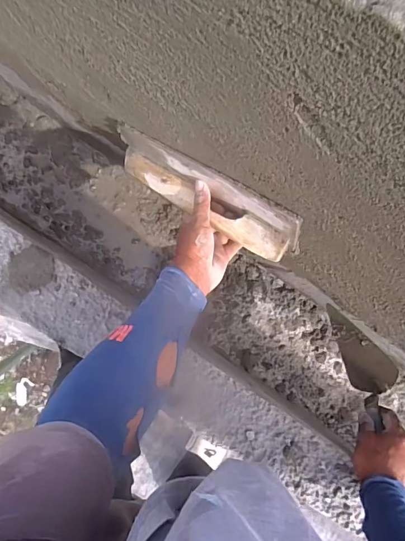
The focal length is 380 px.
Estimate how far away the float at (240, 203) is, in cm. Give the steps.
Edges: (126, 150), (298, 247)
Actual span ~ 27.3 cm
Span in the image = sqrt((298 - 126)**2 + (247 - 150)**2) = 197 px
Distance from the camera = focal length * actual span / span in the image = 380 * 27.3 / 197 = 52.7 cm
